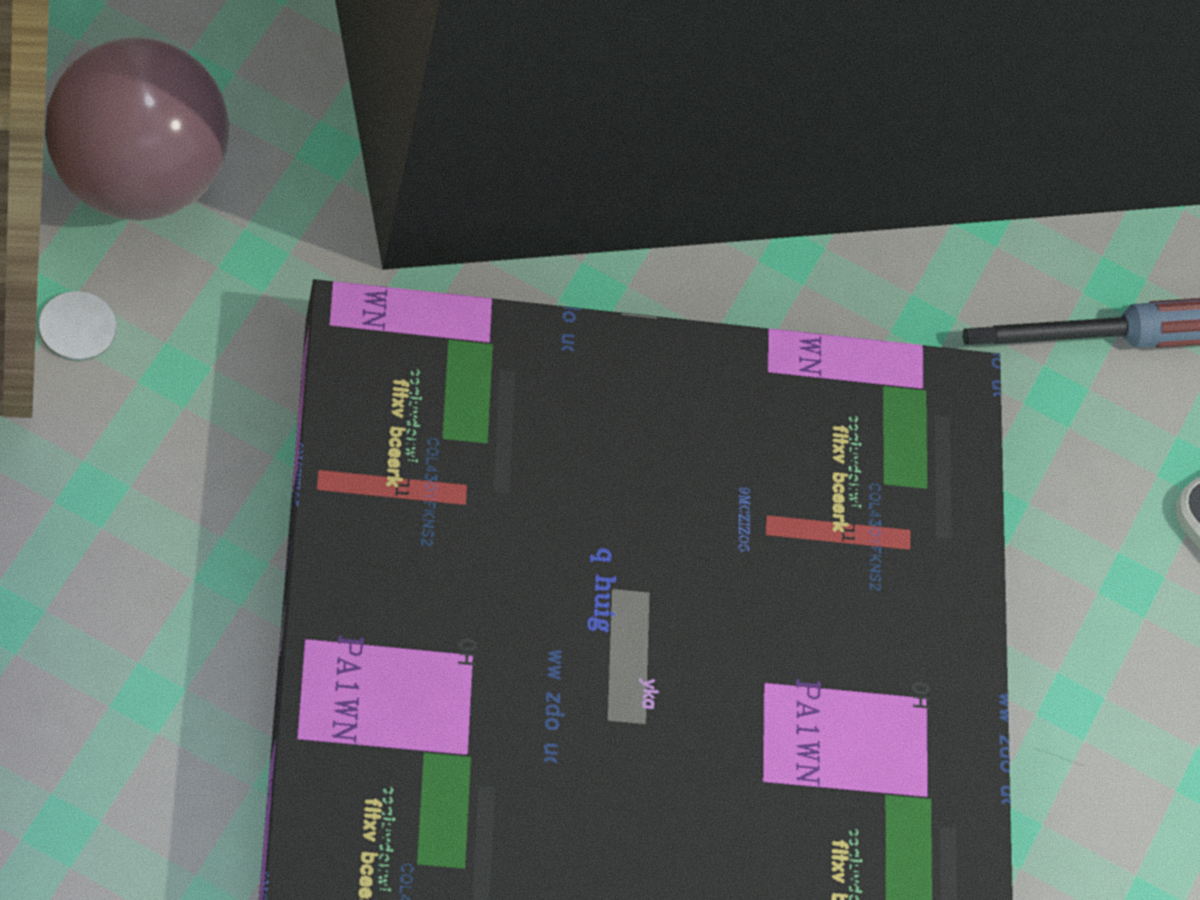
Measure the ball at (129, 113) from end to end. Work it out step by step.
Physical size ≈ 5.6 cm
Opposite edges: (96, 46), (178, 210)
Size in the image = √((178 − 96)² + (210 − 46)²) = 183 px
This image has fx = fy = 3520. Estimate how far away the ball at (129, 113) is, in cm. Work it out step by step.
Distance from the camera = focal length × physical size ÷ size in the image = 3520 × 5.6 ÷ 183 = 107.7 cm
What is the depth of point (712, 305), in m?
1.13
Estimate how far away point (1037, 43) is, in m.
1.06
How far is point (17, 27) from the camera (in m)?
0.88
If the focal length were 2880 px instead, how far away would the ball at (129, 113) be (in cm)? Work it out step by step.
Distance from the camera = focal length × physical size ÷ size in the image = 2880 × 5.6 ÷ 183 = 88.1 cm
